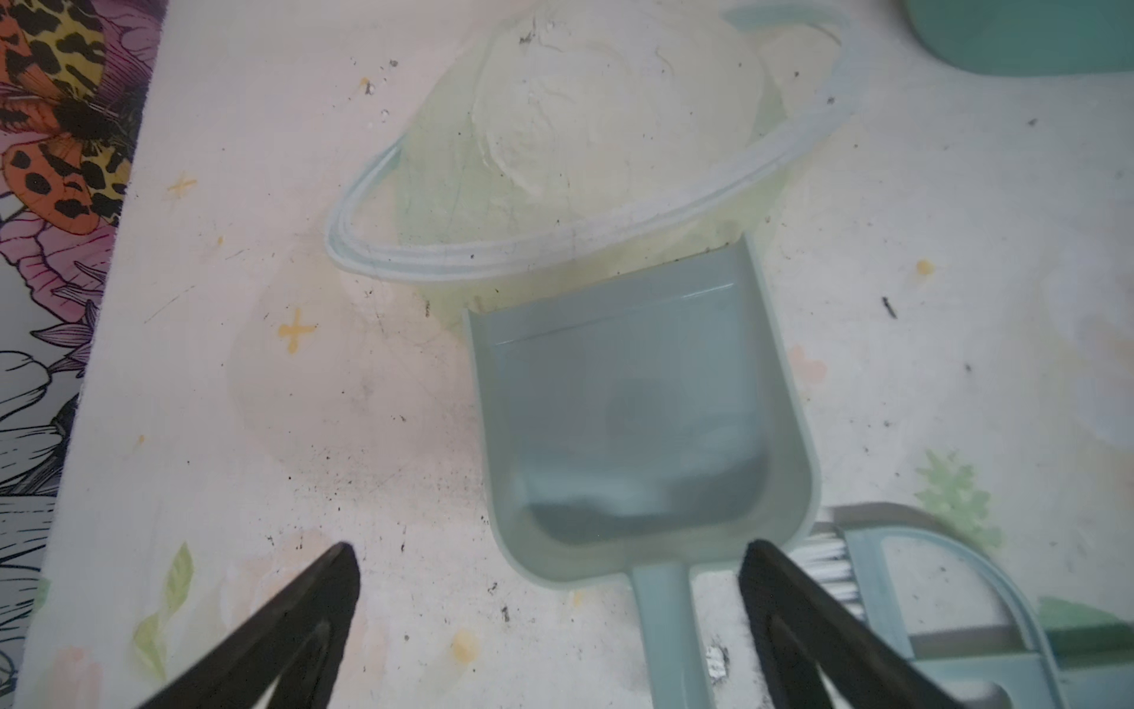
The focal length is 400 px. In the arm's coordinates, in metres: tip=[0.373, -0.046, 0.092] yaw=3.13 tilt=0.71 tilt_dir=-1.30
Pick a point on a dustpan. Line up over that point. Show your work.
Dustpan: pixel (651, 456)
Where the gripper would land: (592, 510)
Error right in the image ≈ 0.026 m
Error up in the image ≈ 0.021 m
Image right, in the arm's axes = (cos(yaw), sin(yaw)) = (cos(3.13), sin(3.13)) = (-1.000, 0.012)
Image up, in the arm's axes = (-sin(yaw), cos(yaw)) = (-0.012, -1.000)
Move = error right × image right + error up × image up = 0.026 × (-1.000, 0.012) + 0.021 × (-0.012, -1.000) = (-0.026, -0.021) m
Goal = tip + move = (0.373, -0.046) + (-0.026, -0.021) = (0.347, -0.067) m
Length of the move = √((-0.026)² + (-0.021)²) = 0.033 m
Lined up already (within 0.02 m)? 0.033 ≥ 0.02, so no
